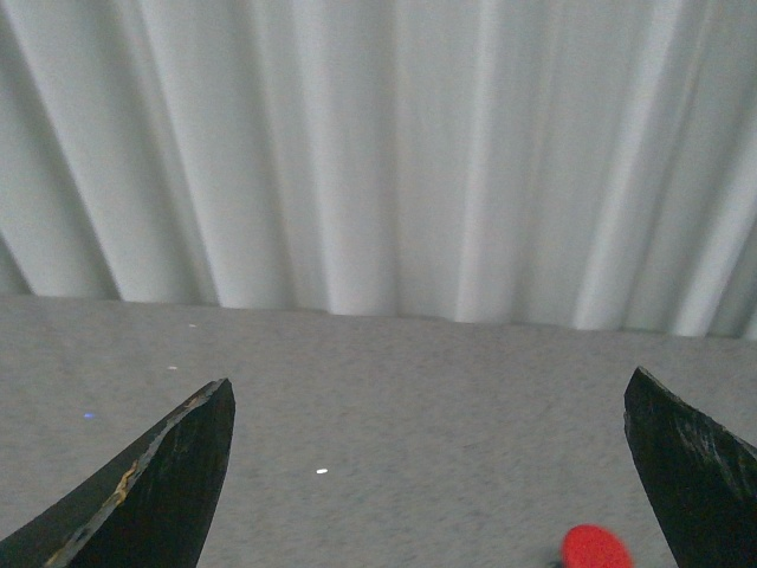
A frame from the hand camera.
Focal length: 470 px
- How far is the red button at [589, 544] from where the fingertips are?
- 0.242 meters
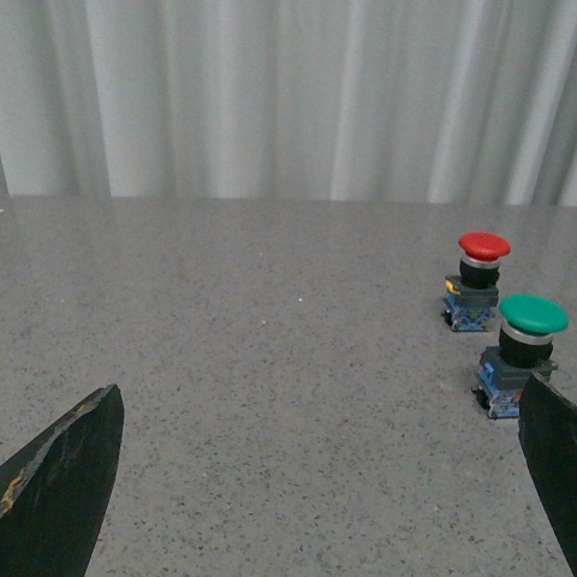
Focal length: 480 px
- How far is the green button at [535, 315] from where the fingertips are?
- 0.232 meters
